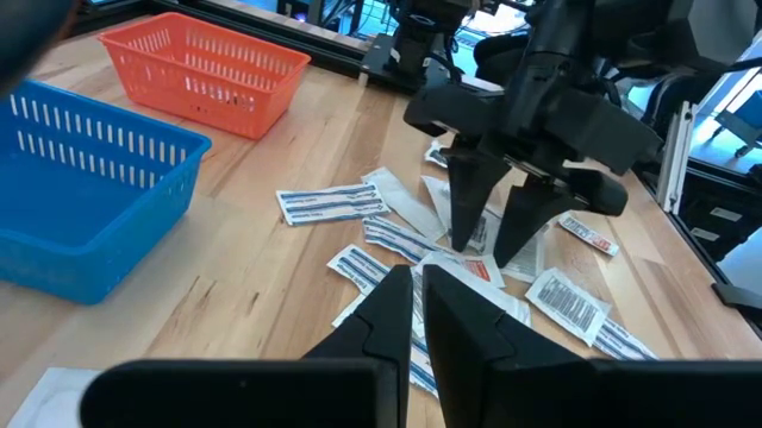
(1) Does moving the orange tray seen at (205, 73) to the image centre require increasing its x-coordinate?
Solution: yes
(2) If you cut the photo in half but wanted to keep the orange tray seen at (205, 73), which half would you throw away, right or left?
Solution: right
